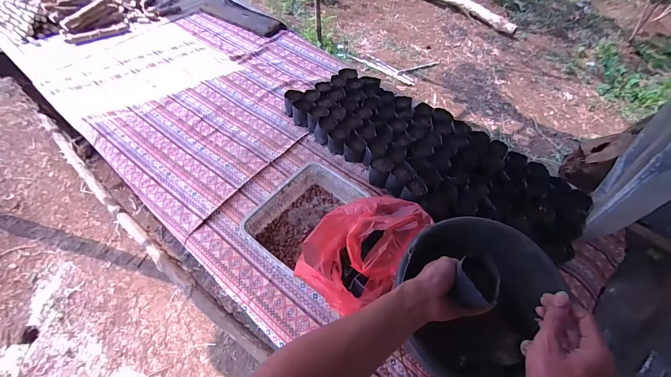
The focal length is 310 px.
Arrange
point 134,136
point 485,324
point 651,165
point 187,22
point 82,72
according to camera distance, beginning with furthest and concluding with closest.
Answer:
point 187,22, point 82,72, point 134,136, point 651,165, point 485,324

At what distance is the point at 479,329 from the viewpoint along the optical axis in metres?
0.58

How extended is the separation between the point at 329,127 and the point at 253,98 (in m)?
0.36

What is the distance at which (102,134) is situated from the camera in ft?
3.22

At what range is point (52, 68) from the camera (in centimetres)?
120.2

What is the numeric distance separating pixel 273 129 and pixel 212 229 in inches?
15.91

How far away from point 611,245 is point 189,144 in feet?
4.20

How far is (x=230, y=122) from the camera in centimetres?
106.2

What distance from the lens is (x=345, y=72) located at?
113.4 cm

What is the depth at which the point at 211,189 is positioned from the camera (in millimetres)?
895

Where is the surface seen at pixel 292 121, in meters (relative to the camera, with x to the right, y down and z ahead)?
(-0.150, -0.232, 1.068)

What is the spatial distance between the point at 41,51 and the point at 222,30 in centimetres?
72.0

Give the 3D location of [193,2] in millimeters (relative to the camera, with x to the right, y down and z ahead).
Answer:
(-713, -937, 1546)

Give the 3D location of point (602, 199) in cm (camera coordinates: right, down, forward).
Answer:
(72.2, 3.0, 83.3)

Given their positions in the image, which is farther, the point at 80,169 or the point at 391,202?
the point at 80,169

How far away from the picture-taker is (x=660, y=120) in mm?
769

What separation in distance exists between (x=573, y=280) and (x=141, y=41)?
1773mm

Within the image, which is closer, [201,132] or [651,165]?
[651,165]

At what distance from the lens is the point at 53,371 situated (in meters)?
1.30

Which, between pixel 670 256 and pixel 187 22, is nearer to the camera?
pixel 670 256

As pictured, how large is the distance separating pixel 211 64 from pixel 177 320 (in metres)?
1.16

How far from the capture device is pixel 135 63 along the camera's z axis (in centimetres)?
122.5

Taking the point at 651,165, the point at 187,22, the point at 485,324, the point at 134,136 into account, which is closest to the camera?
the point at 485,324
